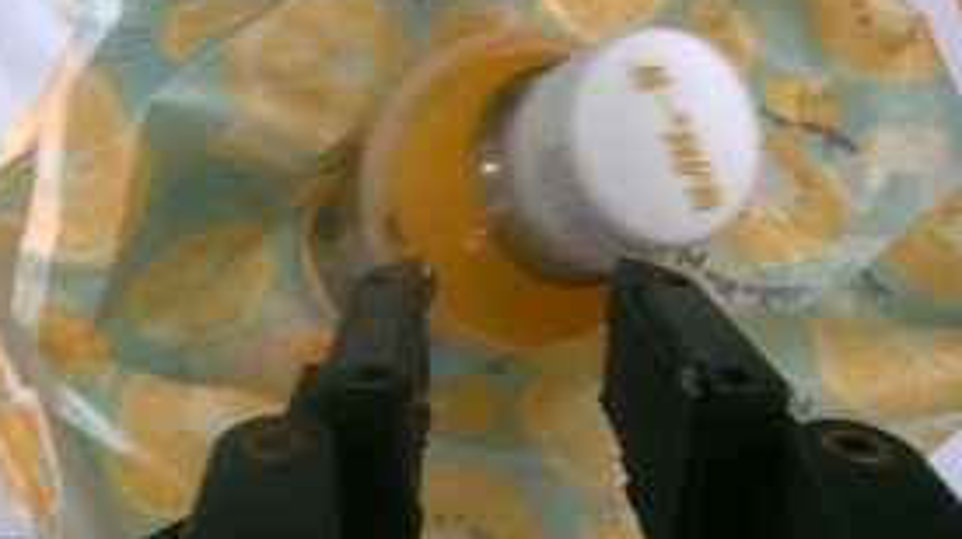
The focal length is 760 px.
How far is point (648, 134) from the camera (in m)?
0.098
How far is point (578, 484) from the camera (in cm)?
19.2
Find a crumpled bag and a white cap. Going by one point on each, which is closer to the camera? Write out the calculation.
Crumpled bag: pixel (159, 306), depth ≈ 22.0 cm
White cap: pixel (631, 148), depth ≈ 9.8 cm
Comparison: 9.8 < 22.0
Answer: white cap
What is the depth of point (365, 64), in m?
0.170
